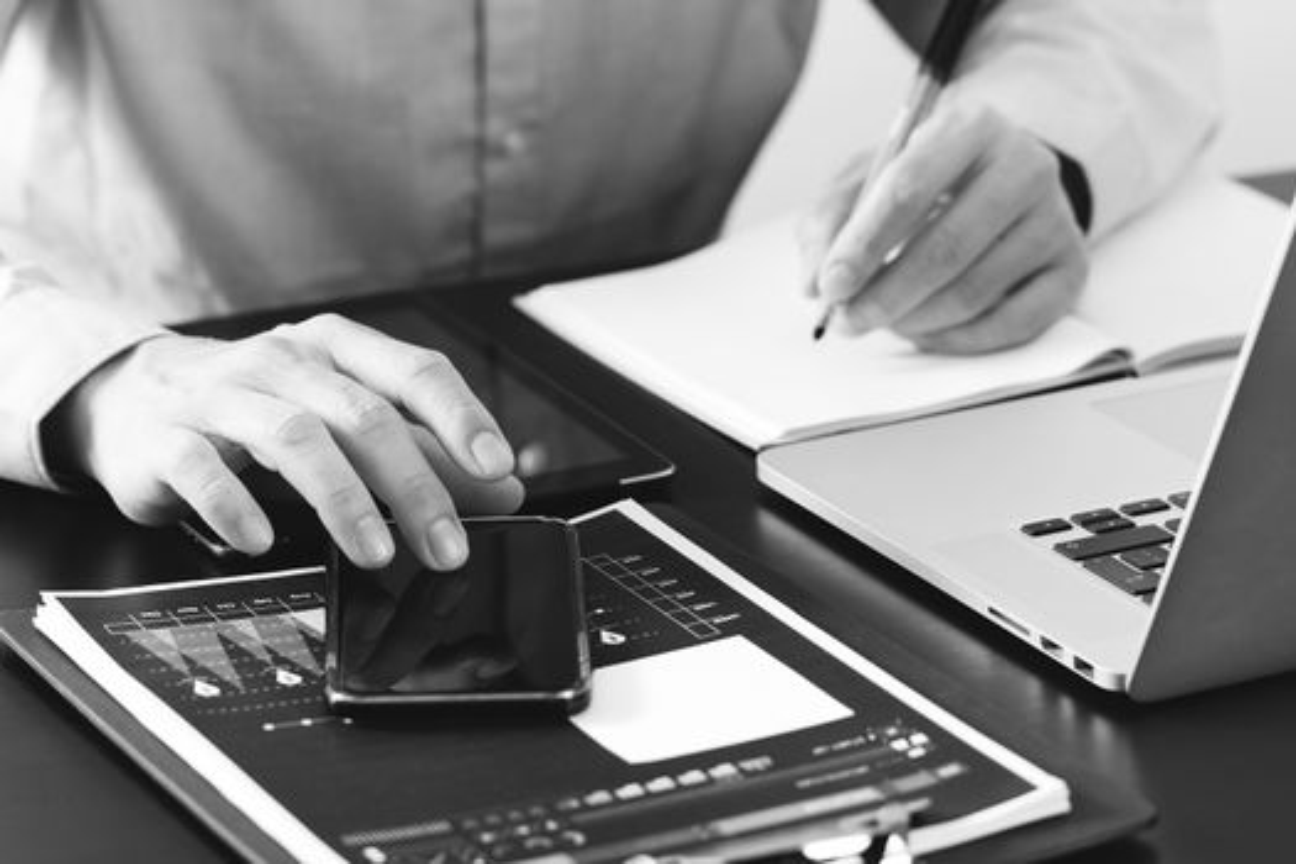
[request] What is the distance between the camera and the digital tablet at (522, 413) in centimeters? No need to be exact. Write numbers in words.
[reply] one hundred forty-five centimetres
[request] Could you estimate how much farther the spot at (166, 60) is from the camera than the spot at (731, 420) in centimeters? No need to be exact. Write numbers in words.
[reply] twenty-six centimetres
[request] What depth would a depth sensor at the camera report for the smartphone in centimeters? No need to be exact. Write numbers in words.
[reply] one hundred twenty-three centimetres
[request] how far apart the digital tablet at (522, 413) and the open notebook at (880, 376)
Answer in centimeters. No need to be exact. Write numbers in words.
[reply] seventeen centimetres
